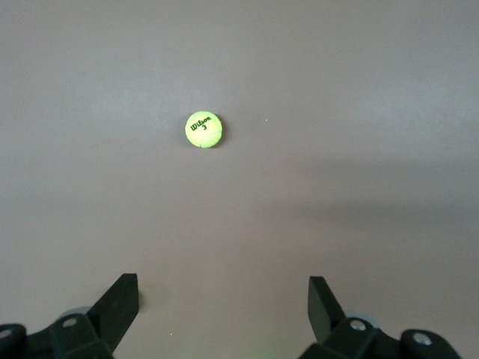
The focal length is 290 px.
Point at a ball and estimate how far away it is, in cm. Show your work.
Location: (204, 130)
Edge pixels: (185, 129), (222, 129)
Apparent span = 222 - 185 = 37 px
Physical span ~ 7.0 cm
Distance = focal length * physical span / apparent span = 290 * 7.0 / 37 = 54.9 cm
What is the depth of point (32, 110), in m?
0.591
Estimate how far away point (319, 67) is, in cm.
55.7
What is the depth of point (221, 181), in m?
0.605
